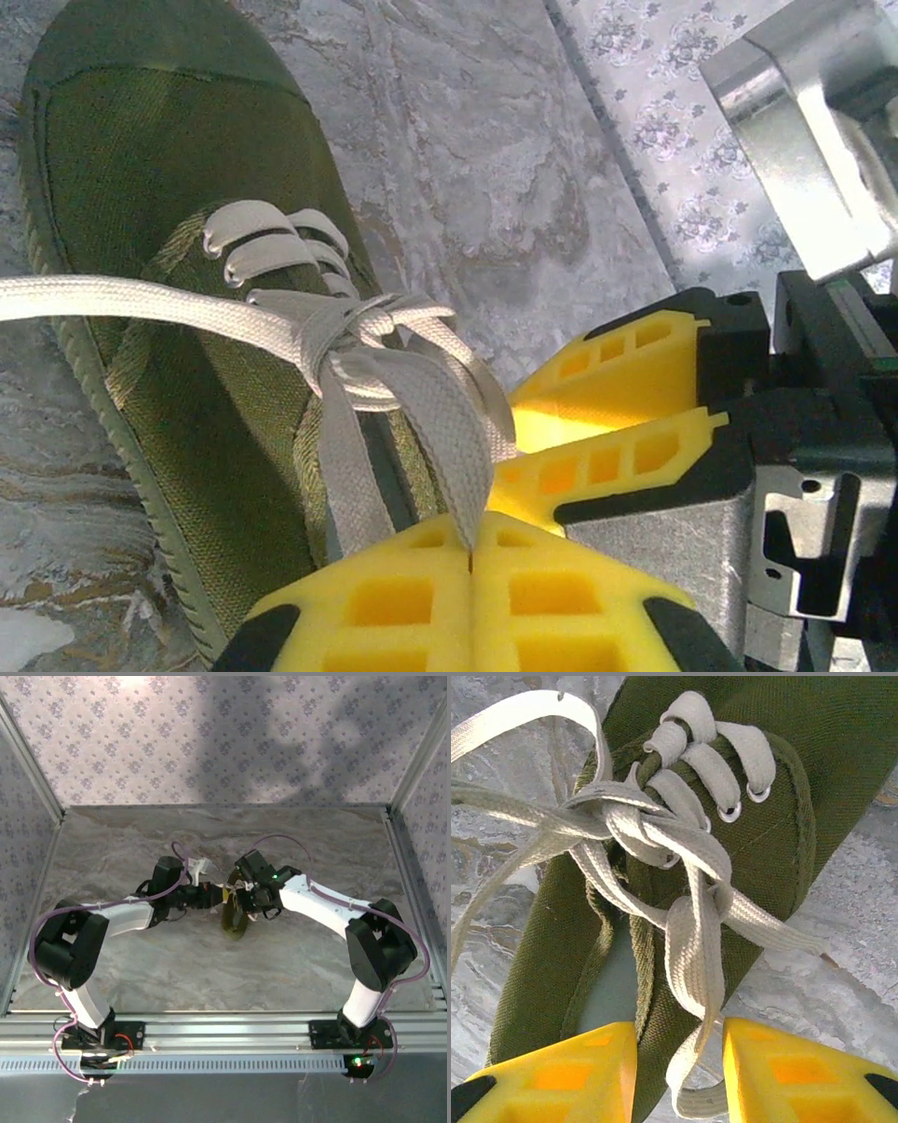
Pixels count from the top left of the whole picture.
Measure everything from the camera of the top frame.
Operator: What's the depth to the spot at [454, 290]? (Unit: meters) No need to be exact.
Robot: Roughly 0.30m from the viewpoint.
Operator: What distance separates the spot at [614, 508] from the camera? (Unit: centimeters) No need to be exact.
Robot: The spot at [614, 508] sits about 11cm away.
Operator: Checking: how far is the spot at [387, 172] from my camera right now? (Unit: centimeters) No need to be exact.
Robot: 28cm, roughly.
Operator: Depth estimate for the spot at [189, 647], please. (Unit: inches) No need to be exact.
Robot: About 6in from the camera.
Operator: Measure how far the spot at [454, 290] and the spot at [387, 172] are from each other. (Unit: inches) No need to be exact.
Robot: About 3in, straight-line.
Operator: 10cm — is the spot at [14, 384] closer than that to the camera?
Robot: No.
